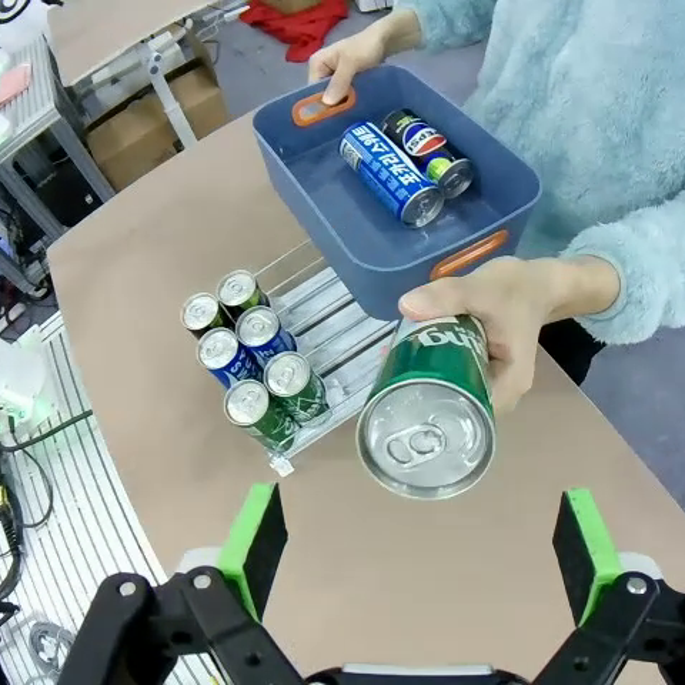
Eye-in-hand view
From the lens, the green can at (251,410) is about 52.7 cm away.
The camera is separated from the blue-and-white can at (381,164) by 49.3 cm.
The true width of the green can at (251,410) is 4.6 cm.
